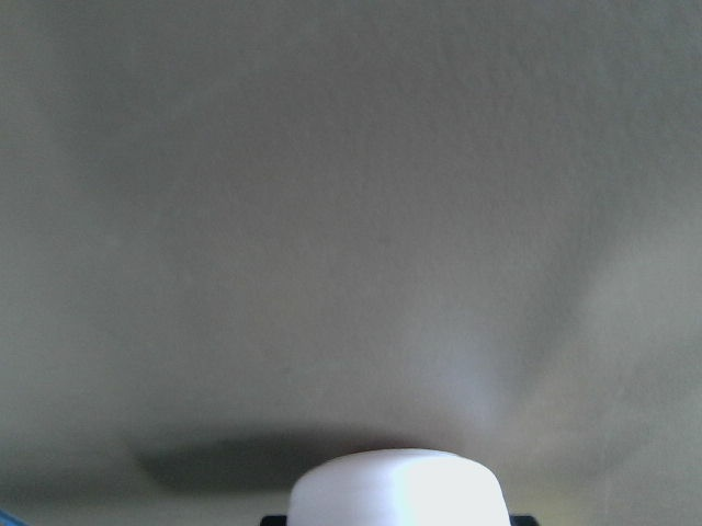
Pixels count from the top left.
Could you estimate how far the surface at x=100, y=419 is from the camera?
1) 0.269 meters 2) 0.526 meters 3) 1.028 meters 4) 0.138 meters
4) 0.138 meters
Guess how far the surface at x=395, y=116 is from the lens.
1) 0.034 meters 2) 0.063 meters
2) 0.063 meters
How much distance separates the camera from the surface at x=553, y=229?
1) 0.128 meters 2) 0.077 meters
2) 0.077 meters
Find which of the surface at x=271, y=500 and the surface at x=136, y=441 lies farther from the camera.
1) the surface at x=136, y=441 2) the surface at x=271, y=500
2) the surface at x=271, y=500
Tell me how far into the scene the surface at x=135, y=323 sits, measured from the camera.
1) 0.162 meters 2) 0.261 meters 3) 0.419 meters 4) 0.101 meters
4) 0.101 meters
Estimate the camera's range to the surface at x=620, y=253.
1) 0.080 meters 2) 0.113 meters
1) 0.080 meters
